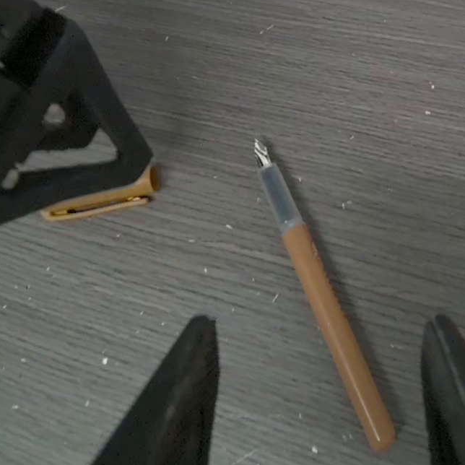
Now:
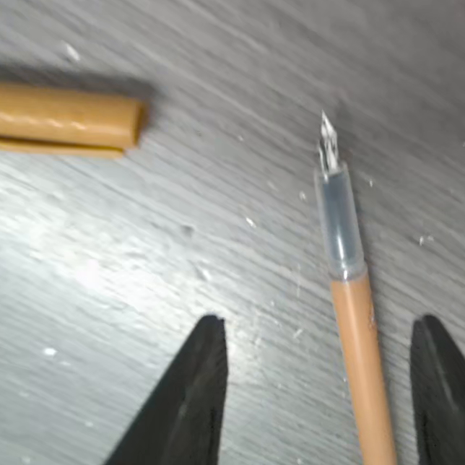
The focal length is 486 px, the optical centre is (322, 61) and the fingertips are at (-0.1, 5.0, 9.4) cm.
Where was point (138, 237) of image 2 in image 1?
[160, 257]
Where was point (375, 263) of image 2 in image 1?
[316, 230]
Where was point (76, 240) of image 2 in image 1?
[121, 270]
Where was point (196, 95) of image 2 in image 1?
[185, 160]
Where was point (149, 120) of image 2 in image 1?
[160, 183]
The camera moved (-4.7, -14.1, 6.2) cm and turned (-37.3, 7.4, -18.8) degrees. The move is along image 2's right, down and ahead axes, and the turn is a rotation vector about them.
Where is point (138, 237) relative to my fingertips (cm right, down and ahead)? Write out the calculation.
In image 1: (160, 257)
Lens distortion: small
Corrected for the turn = (160, 257) rotated by (37.3, -7.4, 18.8) degrees = (83, -144)
Shift in y = -144 − 237 = -381 px
Pixels from centre = -144 − 61 = -205 px
Depth = (focal length × move down − pixels from centre × move ahead) / shift = (486 × (-14.1) − (-205) × 6.2) / (-381) = (-6852.6 − (-1271)) / (-381) = -5581.6 / (-381) = 14.6 cm
Right of the camera ≈ -5.5 cm
Down from the camera ≈ 4.9 cm
Offset = (right, down, depth) − fingertips = (-5.5, 4.9, 14.6) − (-0.1, 5.0, 9.4) = (-5.4, -0.1, 5.2) cm
Would the fingertips close on that exact spot? no
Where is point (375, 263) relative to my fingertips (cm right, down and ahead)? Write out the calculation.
In image 1: (316, 230)
Lens distortion: small
Corrected for the turn = (316, 230) rotated by (37.3, -7.4, 18.8) degrees = (250, -115)
Shift in y = -115 − 263 = -378 px
Pixels from centre = -115 − 61 = -176 px
Depth = (focal length × move down − pixels from centre × move ahead) / shift = (486 × (-14.1) − (-176) × 6.2) / (-378) = (-6852.6 − (-1091.2)) / (-378) = -5761.4 / (-378) = 15.2 cm
Right of the camera ≈ 1.7 cm
Down from the camera ≈ 5.9 cm
Offset = (right, down, depth) − fingertips = (1.7, 5.9, 15.2) − (-0.1, 5.0, 9.4) = (1.8, 0.9, 5.8) cm
Would the fingertips close on that exact spot? no
